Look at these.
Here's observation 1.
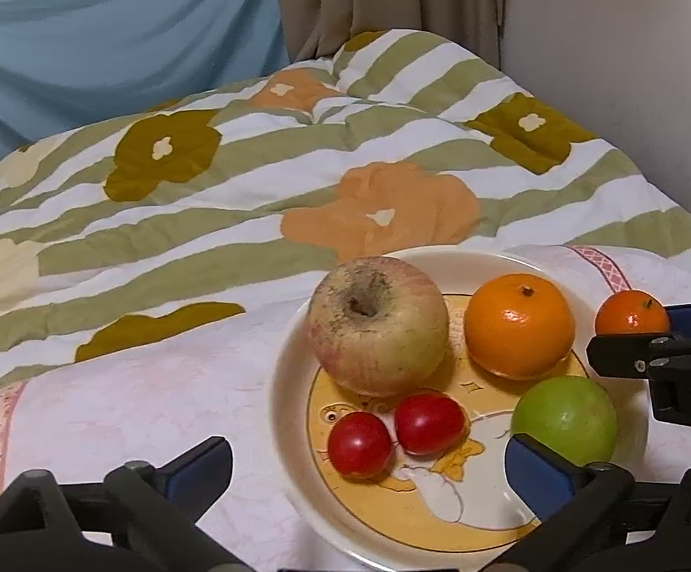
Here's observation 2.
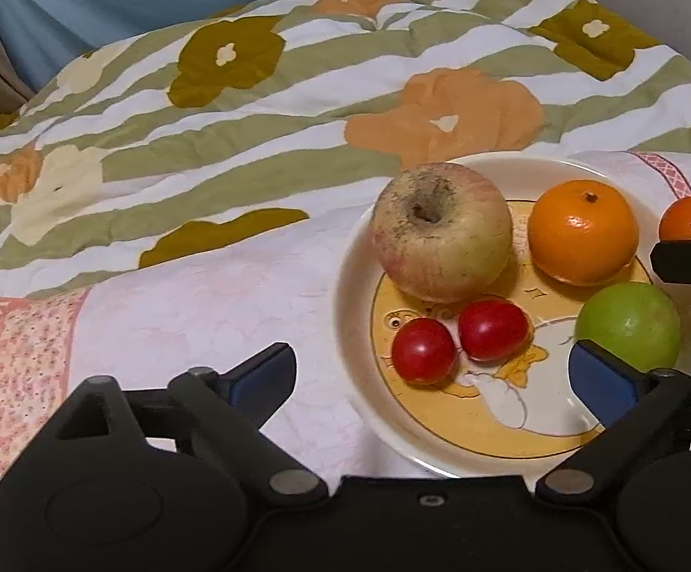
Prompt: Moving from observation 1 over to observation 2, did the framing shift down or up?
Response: down

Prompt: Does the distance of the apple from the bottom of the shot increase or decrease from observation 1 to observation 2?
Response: increase

